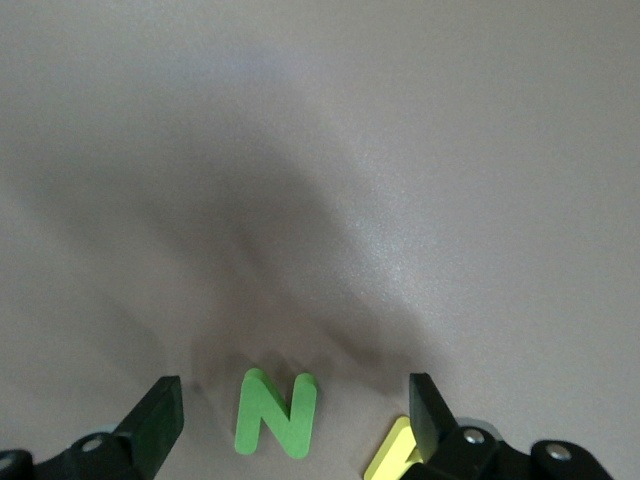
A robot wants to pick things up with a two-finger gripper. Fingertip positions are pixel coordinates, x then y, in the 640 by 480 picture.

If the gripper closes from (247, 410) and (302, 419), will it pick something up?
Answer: No

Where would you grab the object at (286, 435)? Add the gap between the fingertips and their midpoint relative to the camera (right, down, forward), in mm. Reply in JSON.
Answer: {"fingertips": [[210, 404], [339, 416]], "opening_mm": 52, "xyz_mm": [-18, 68, 154]}

